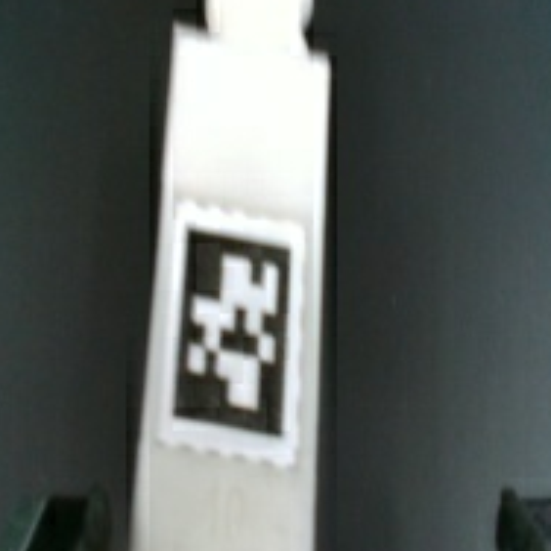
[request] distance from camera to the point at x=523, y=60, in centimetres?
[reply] roughly 12.9 cm
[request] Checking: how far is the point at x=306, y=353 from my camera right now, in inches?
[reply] roughly 3.2 in
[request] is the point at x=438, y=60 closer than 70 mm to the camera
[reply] no
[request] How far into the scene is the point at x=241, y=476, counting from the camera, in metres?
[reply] roughly 0.078 m
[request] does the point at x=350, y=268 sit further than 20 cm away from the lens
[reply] no
